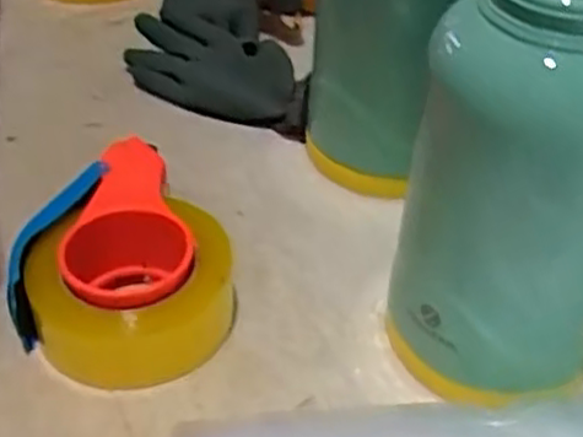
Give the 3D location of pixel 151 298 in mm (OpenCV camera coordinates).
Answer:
(-80, 46, 503)

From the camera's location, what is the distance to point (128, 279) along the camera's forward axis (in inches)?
21.77

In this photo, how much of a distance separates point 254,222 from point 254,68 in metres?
0.19

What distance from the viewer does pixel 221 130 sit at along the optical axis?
73.3 cm

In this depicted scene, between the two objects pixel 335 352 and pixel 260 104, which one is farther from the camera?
pixel 260 104

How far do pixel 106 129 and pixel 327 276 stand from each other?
0.848 feet

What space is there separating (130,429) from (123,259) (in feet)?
0.35

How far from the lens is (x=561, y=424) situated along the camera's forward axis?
1.375 feet

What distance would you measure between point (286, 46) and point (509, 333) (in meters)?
0.44

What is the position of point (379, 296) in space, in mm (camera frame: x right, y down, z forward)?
(58, 51, 557)

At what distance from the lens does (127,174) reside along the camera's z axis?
57.5 cm

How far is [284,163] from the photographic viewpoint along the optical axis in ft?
2.22

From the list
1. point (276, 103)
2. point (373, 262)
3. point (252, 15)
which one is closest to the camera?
point (373, 262)

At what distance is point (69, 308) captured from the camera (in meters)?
0.50

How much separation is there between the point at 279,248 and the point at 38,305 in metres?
0.17

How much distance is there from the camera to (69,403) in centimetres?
50.9

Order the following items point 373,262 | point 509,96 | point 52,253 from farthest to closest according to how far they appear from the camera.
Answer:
point 373,262 > point 52,253 > point 509,96

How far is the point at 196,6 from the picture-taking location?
2.698 feet

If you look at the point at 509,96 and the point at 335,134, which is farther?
the point at 335,134

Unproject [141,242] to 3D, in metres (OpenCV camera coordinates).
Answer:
(-0.094, 0.015, 0.547)

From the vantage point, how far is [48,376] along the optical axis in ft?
1.72

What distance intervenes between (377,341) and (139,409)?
148 mm

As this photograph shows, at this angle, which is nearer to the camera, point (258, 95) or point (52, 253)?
point (52, 253)
